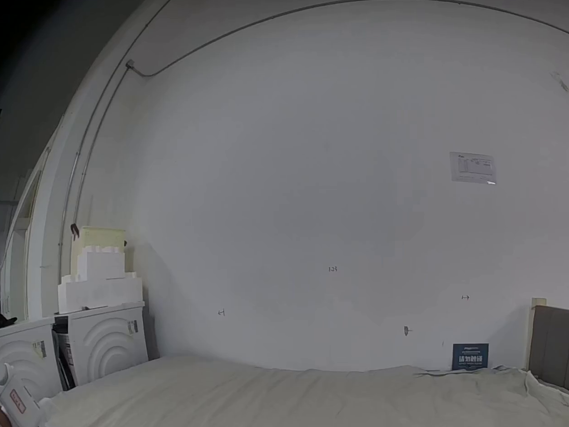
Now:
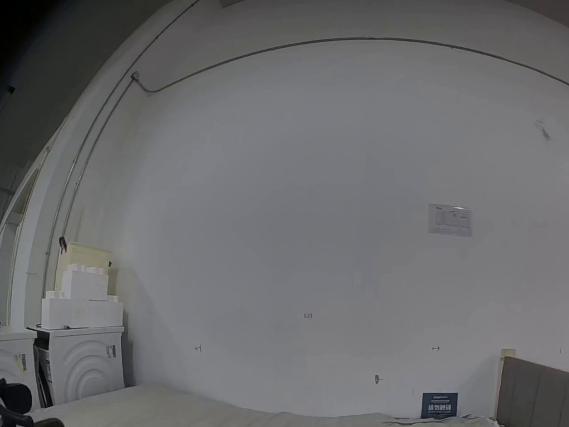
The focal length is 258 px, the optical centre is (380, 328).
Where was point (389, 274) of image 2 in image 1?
[413, 223]
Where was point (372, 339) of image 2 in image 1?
[399, 289]
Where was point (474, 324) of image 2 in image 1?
[502, 272]
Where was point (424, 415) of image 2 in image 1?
[455, 367]
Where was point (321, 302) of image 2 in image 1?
[345, 255]
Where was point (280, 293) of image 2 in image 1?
[302, 249]
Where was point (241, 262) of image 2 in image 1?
[259, 222]
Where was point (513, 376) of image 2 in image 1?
[545, 325]
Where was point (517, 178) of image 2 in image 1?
[537, 128]
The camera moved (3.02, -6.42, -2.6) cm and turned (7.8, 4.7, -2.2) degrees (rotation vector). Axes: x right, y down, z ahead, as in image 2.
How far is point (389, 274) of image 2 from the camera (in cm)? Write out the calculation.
In image 1: (413, 223)
Lens distortion: too large to triangulate
Depth by eye ≈ 119.5 cm
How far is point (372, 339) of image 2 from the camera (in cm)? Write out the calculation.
In image 1: (399, 289)
Lens distortion: small
Without the rotation = (399, 289) rotated by (-7.8, -4.7, 2.2) degrees = (378, 325)
Disparity in y = 325 - 339 = -14 px
Pixels from centre = 325 - 328 = -3 px
Depth = (focal length × move down - pixels from centre × move ahead) / disparity = (258 × (-6.42) - (-3) × (-2.6)) / (-14) = (-1656.36 - 7.8) / (-14) = -1664.16 / (-14) = 118.9 cm
